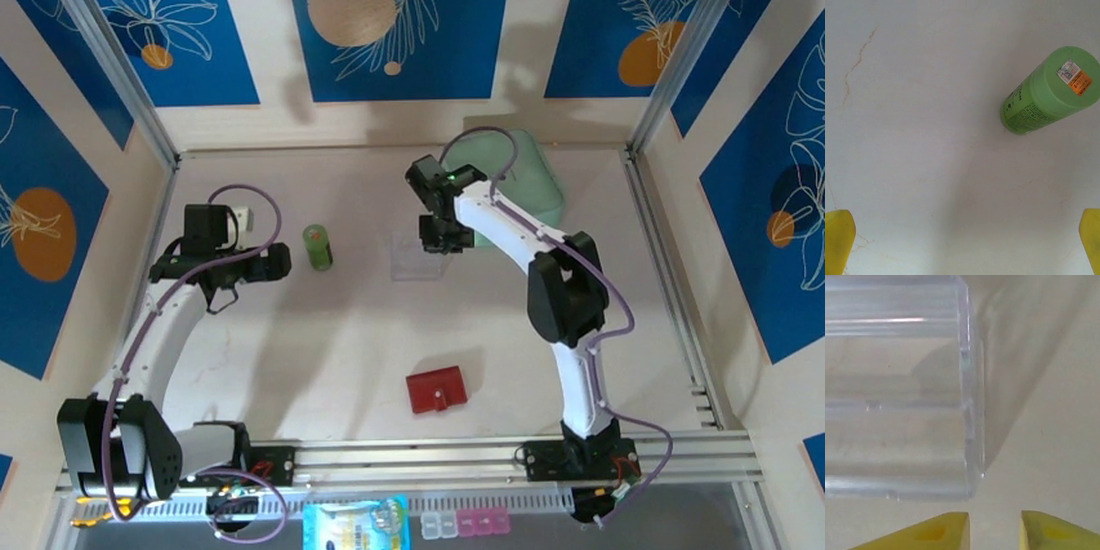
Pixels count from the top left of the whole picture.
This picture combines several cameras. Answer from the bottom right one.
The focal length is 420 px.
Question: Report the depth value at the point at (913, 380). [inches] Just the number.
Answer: 6.5

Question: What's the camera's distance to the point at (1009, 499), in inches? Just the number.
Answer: 7.0

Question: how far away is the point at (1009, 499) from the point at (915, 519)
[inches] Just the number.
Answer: 1.6

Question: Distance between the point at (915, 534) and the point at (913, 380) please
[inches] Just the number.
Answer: 3.6

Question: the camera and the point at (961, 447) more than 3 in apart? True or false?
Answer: true

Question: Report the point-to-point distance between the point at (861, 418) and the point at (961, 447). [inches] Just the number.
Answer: 1.6

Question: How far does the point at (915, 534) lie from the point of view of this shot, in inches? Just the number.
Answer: 3.2

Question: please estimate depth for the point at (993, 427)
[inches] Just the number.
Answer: 6.6

